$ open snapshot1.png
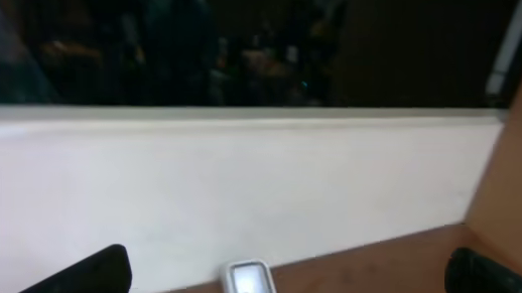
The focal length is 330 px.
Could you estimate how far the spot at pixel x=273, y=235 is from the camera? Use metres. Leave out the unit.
0.741

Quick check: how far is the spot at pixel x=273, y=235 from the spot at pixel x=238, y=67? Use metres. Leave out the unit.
0.376

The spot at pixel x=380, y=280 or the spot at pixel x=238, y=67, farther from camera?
spot at pixel x=380, y=280

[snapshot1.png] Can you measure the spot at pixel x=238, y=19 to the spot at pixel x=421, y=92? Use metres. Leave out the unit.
0.526

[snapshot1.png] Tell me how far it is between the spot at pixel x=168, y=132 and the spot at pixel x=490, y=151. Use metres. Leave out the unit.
0.923

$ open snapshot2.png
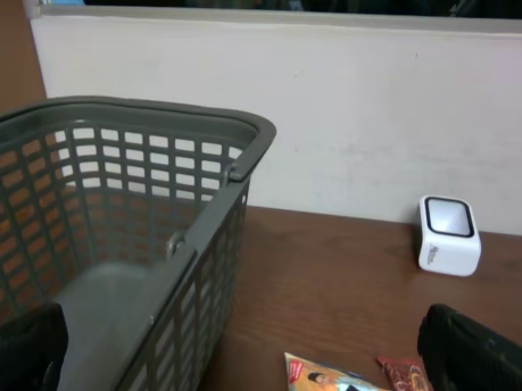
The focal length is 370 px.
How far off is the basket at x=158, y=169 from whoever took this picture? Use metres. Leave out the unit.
0.468

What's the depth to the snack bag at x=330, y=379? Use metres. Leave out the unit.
0.374

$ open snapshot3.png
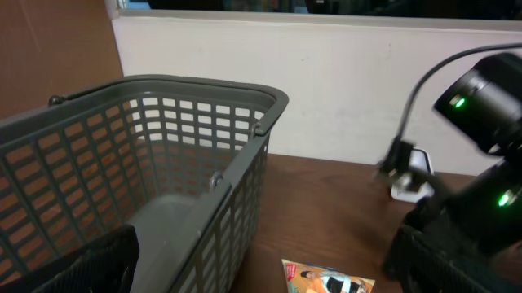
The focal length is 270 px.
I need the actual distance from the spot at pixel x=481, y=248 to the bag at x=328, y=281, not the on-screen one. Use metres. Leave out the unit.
0.200

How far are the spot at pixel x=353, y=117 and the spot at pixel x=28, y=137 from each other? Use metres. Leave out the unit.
0.655

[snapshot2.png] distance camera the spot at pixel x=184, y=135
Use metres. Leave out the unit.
0.432

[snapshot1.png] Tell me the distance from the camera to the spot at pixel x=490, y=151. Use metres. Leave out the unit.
0.930

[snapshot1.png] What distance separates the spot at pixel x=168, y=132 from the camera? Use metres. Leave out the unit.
0.552

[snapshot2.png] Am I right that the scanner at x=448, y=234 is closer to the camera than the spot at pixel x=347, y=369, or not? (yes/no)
No.

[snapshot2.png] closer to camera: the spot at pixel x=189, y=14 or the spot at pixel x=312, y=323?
spot at pixel x=312, y=323

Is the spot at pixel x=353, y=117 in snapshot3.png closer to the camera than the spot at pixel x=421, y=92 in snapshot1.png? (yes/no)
Yes.

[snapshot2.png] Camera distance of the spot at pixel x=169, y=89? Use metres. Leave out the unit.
0.709

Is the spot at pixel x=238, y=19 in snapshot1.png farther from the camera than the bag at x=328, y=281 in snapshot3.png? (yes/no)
Yes.

